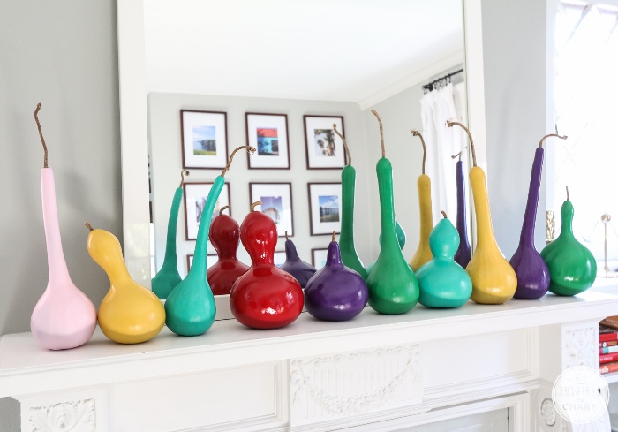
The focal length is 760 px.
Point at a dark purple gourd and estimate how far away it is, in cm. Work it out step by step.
Position in the image: (525, 248)
Opposite edges: (527, 298), (543, 137)
Span in pixels = √((543 − 527)² + (298 − 137)²) = 162 px
Physical span ≈ 32.4 cm
Distance = focal length × physical span ÷ span in pixels = 760 × 32.4 ÷ 162 = 152.0 cm
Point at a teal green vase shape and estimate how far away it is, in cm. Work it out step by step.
Position in the image: (195, 285)
Opposite edges: (184, 335), (218, 176)
Span in pixels = √((218 − 184)² + (335 − 176)²) = 163 px
Physical span ≈ 27.5 cm
Distance = focal length × physical span ÷ span in pixels = 760 × 27.5 ÷ 163 = 128.2 cm
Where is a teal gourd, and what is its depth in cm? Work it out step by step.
Position in the image: (443, 270)
Opposite edges: (443, 212), (444, 306)
Span in pixels = √((444 − 443)² + (306 − 212)²) = 94 px
Physical span ≈ 18.0 cm
Distance = focal length × physical span ÷ span in pixels = 760 × 18.0 ÷ 94 = 145.5 cm
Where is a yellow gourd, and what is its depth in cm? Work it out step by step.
Position in the image: (487, 250)
Opposite edges: (463, 125), (496, 303)
Span in pixels = √((496 − 463)² + (303 − 125)²) = 181 px
Physical span ≈ 35.6 cm
Distance = focal length × physical span ÷ span in pixels = 760 × 35.6 ÷ 181 = 149.5 cm
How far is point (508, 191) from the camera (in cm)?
175.2
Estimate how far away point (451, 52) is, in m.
1.675
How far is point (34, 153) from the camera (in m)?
1.364
